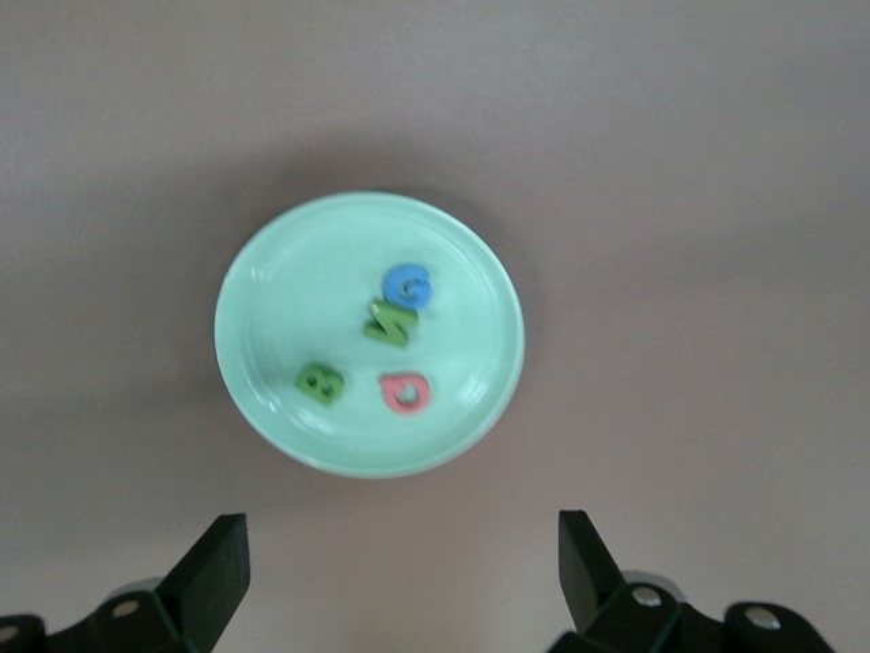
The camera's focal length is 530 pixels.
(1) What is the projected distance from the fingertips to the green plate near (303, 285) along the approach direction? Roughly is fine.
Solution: 8 inches
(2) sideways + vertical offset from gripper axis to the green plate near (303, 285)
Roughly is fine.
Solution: left 3 inches, up 3 inches
